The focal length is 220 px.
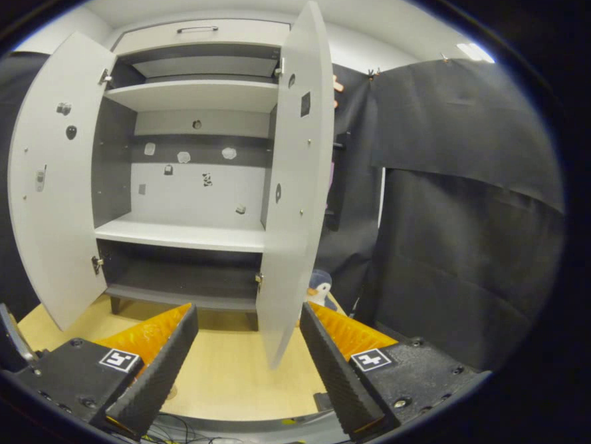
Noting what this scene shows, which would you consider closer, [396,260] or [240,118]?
[240,118]

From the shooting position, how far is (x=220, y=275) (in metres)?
0.72

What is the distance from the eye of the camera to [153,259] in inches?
26.81

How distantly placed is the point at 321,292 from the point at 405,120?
0.96 metres

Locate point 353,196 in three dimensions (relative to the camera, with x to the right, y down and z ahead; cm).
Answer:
(31.2, -15.3, 109.9)

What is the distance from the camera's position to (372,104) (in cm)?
99.6

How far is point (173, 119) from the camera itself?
565 millimetres

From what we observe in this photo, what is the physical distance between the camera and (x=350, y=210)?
1117 mm

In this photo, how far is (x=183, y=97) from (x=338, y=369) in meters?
0.70

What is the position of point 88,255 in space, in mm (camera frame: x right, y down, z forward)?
(-509, 100, 336)

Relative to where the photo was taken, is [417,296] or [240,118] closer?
[240,118]

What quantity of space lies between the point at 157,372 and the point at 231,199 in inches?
27.39

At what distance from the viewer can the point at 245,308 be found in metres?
0.58

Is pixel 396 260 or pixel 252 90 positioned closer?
pixel 252 90

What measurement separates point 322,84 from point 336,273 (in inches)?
45.59

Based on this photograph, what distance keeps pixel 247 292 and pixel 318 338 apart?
0.61 meters

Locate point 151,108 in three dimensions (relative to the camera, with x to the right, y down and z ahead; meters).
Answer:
(-0.458, -0.451, 0.502)

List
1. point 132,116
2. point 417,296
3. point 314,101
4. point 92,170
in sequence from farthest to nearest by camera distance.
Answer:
point 417,296 > point 132,116 > point 92,170 > point 314,101

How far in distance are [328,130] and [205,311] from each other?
0.68 metres

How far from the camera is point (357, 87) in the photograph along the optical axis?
0.95 meters

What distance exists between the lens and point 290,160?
0.33 m

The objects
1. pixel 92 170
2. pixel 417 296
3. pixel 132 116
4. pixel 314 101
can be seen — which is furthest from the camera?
pixel 417 296

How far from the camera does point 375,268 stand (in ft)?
3.68
